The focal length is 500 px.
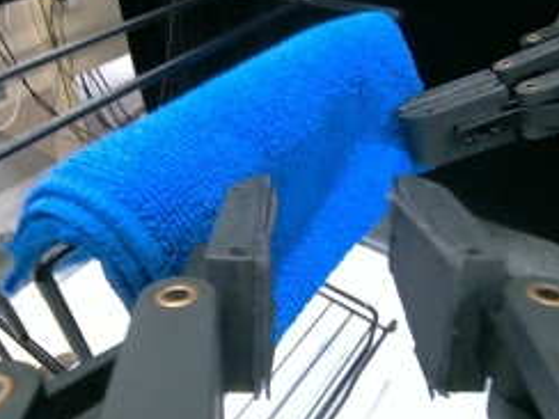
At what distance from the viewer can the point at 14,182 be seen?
161.1 cm

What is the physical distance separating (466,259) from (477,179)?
117.3 centimetres

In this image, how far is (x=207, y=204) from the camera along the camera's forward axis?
0.128 m

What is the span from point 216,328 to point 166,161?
71 mm

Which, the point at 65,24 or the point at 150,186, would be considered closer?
the point at 150,186

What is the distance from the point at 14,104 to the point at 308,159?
4.665 ft

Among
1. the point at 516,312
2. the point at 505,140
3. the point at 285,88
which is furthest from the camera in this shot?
the point at 505,140

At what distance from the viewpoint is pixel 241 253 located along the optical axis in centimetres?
7.6

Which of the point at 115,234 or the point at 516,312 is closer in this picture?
the point at 516,312

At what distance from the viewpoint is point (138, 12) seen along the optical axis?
3.968ft

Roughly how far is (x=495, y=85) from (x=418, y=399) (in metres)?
0.262

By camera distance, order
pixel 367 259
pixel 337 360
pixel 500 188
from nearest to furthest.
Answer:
pixel 337 360
pixel 367 259
pixel 500 188

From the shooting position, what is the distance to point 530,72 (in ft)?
0.630

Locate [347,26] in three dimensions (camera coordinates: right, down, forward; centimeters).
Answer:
(2.7, -7.2, 19.3)

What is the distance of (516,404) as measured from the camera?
6.9 centimetres

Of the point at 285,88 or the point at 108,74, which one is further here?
the point at 108,74

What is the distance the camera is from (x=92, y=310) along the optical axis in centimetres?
45.0

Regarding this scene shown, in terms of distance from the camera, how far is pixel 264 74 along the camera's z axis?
0.159 meters

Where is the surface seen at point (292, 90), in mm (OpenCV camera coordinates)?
(4, -39, 159)

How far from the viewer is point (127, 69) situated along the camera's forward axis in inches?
63.97

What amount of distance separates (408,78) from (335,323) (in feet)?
0.860

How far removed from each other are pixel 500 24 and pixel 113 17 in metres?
1.096

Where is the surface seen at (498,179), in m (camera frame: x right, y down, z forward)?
(0.495, -0.068, 1.120)
